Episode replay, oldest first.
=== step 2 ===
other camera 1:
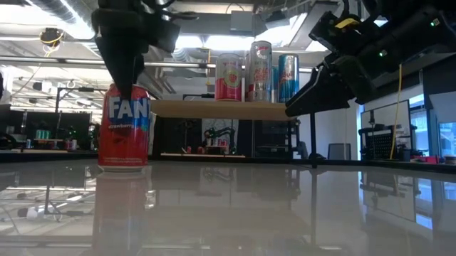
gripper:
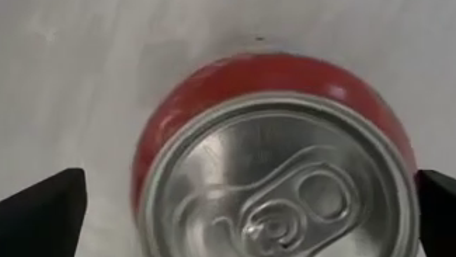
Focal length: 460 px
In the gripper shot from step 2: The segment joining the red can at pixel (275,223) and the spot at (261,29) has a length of 12 centimetres.
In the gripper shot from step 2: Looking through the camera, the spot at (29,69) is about 21 centimetres away.
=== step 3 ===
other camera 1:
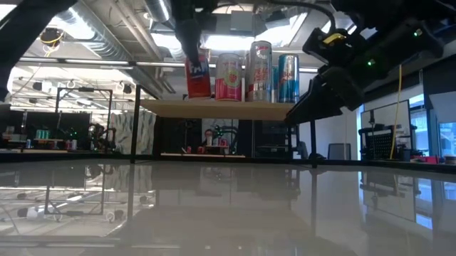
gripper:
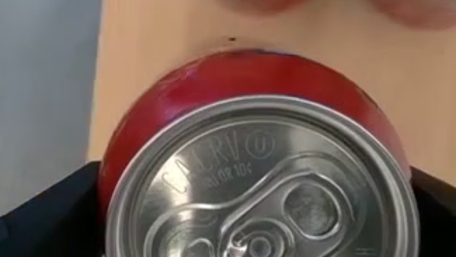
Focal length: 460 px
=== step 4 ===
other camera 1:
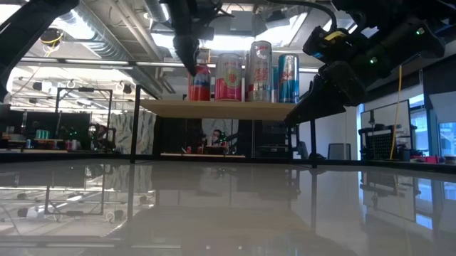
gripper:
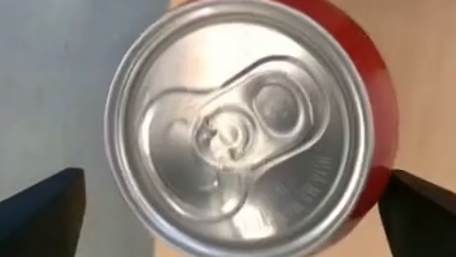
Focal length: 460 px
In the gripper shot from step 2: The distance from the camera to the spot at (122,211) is 23 centimetres.
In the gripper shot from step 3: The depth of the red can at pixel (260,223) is 8 centimetres.
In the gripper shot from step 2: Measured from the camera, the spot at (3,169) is 22 centimetres away.
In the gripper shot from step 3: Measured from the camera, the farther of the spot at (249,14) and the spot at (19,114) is the spot at (19,114).
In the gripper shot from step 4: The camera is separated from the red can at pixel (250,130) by 9 centimetres.
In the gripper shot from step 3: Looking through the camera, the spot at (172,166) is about 8 centimetres away.
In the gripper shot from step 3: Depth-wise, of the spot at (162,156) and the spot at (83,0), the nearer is the spot at (162,156).
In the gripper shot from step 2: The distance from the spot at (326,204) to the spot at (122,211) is 15 centimetres.
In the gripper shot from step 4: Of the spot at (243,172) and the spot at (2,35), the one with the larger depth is the spot at (2,35).
